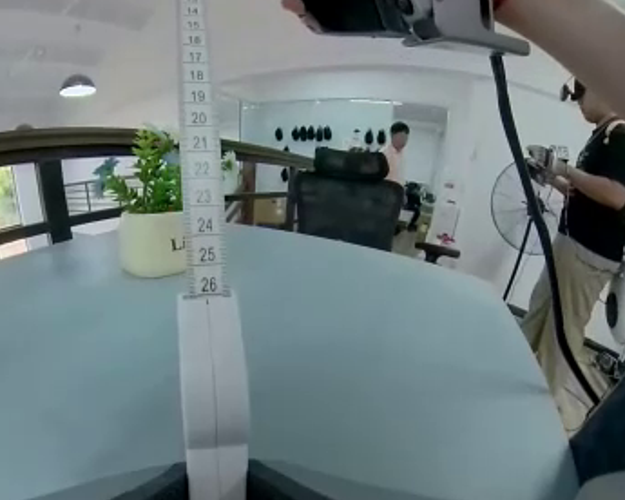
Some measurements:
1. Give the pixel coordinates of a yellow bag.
no yellow bag in this image
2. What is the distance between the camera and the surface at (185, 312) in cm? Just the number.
8
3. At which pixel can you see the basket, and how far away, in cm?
not in the image
